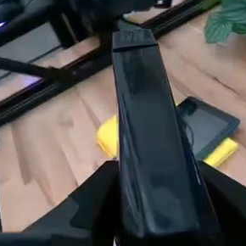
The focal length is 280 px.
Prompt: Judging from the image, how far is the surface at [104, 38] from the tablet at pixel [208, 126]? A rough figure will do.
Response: 13 in

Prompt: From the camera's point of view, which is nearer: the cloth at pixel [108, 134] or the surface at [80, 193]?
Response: The surface at [80, 193]

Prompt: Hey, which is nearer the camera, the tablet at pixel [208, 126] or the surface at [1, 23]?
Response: The tablet at pixel [208, 126]

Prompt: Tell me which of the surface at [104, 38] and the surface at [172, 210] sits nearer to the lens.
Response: The surface at [172, 210]

